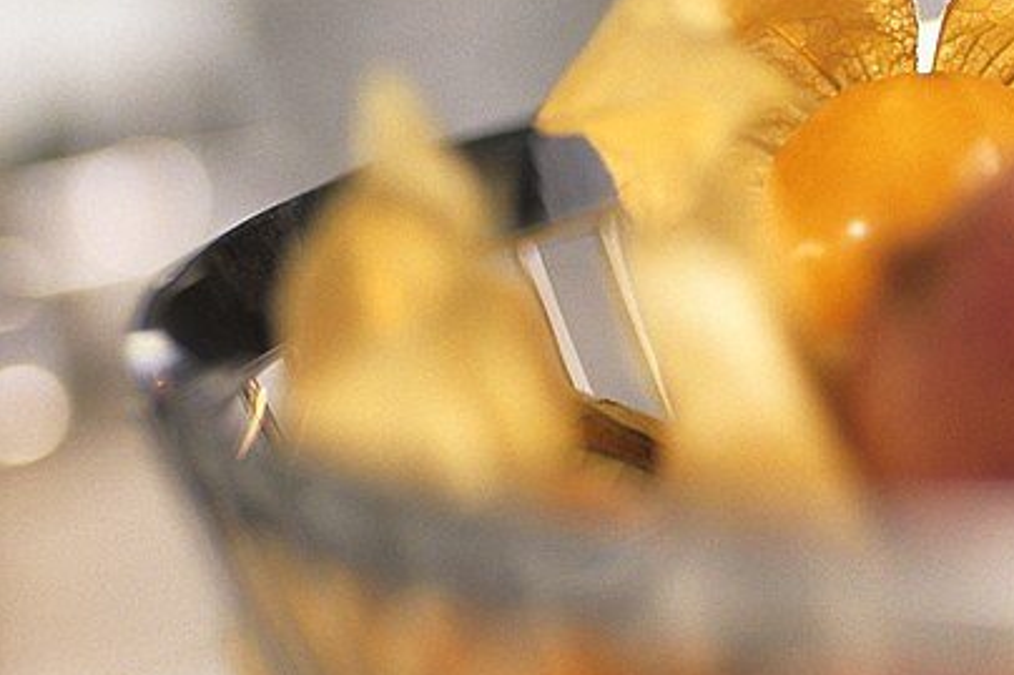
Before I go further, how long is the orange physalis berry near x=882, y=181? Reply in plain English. Around 1.8 centimetres long.
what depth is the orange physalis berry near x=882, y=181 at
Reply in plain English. Approximately 26.7 centimetres.
